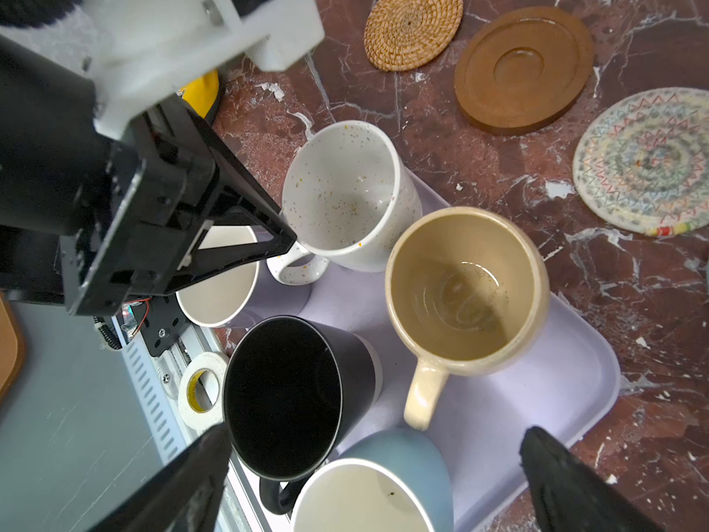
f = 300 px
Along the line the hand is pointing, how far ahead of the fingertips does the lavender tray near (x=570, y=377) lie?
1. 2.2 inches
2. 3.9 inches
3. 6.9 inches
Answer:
2
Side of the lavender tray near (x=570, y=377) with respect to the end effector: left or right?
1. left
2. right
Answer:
2
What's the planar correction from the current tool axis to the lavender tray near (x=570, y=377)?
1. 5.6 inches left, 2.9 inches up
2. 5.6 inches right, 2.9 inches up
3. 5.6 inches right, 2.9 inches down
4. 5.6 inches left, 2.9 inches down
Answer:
3
